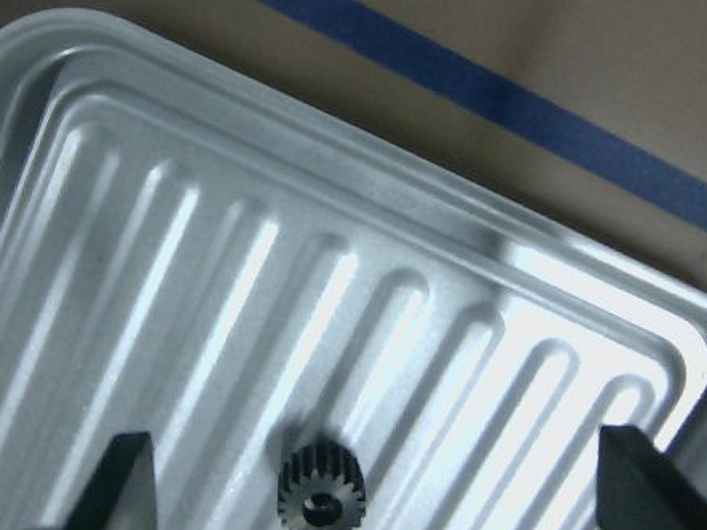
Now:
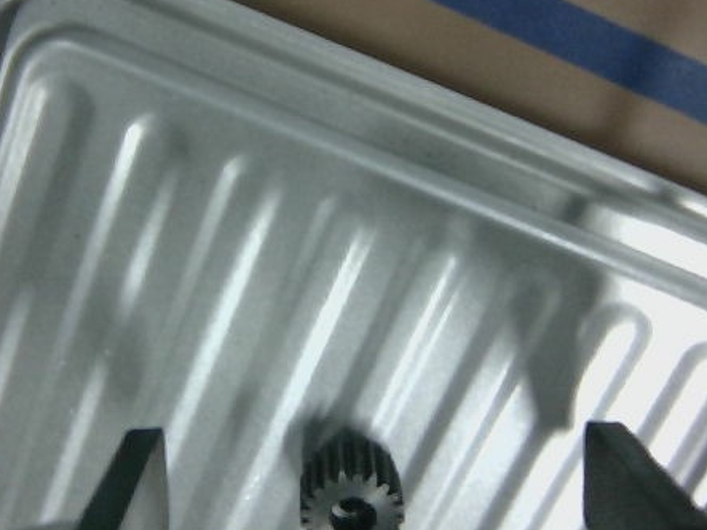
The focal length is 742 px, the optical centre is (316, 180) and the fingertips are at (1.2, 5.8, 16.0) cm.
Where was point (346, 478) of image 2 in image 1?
[318, 476]
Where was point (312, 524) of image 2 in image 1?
[286, 514]
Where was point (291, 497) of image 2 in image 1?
[269, 491]
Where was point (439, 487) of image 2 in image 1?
[397, 488]
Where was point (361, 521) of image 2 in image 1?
[329, 513]
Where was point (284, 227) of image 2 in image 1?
[277, 260]
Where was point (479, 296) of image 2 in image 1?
[437, 326]
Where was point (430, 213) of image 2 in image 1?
[400, 254]
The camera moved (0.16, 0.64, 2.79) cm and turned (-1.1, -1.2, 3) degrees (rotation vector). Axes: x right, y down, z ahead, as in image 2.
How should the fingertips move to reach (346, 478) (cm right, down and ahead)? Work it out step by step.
Match in image 1: (318, 476)
Lens distortion: small, but there's too little parallax to triangulate reliably
Depth ≈ 14.7 cm
Right of the camera = (x - centre x) · depth / focal length = (346 - 316) · 14.7 / 742 = 0.6 cm
Down from the camera = (y - centre y) · depth / focal length = (478 - 180) · 14.7 / 742 = 5.9 cm
From the fingertips = (right, down, depth) - fingertips = (0.6, 5.9, 14.7) - (1.2, 5.8, 16.0) = (-0.6, 0.1, -1.3) cm
Between the fingers? yes
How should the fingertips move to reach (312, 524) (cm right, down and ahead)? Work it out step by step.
Match in image 1: (286, 514)
Lens distortion: small
Without the rotation = (286, 514) rotated by (1.1, 1.2, -3) degrees = (319, 498)
Shift in y = 498 - 524 = -26 px
Pixels from centre = 498 - 180 = 318 px
Depth = (focal length · move down - pixels from centre · move ahead) / shift = (742 · 0.64 - 318 · 2.79) / (-26) = (474.88 - 887.22) / (-26) = -412.34 / (-26) = 15.9 cm
Right of the camera = (x - centre x) · depth / focal length = (312 - 316) · 15.9 / 742 = -0.1 cm
Down from the camera = (y - centre y) · depth / focal length = (524 - 180) · 15.9 / 742 = 7.4 cm
From the fingertips = (right, down, depth) - fingertips = (-0.1, 7.4, 15.9) - (1.2, 5.8, 16.0) = (-1.3, 1.6, -0.1) cm
Between the fingers? maybe
